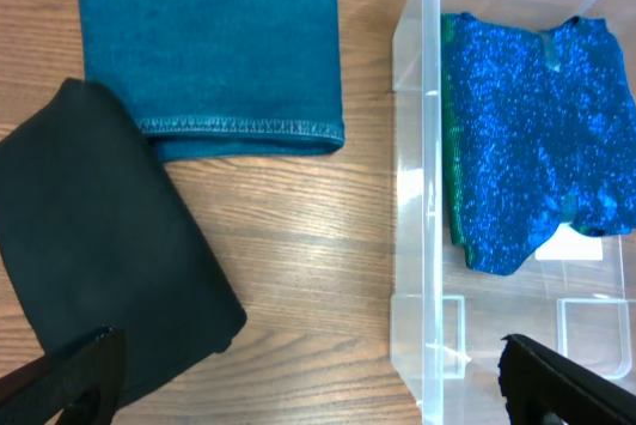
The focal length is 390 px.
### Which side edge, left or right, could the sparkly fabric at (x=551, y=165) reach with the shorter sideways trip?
right

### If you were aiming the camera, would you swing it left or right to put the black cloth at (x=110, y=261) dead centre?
left

